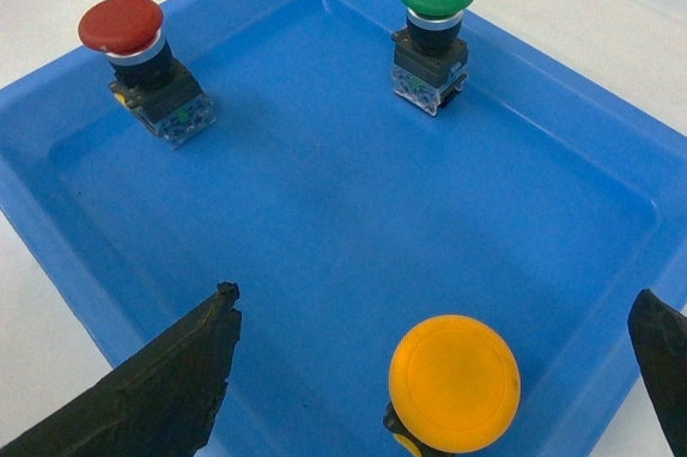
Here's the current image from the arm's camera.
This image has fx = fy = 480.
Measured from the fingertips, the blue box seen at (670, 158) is 19 centimetres away.
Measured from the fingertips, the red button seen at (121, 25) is 20 centimetres away.
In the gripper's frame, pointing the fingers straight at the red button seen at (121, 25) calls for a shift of 13 centimetres left and 3 centimetres up.
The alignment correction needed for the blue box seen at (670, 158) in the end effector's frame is 13 centimetres right and 3 centimetres down.
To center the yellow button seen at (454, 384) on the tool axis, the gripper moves 1 centimetre to the right and 4 centimetres down.
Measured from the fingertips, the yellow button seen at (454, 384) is 5 centimetres away.
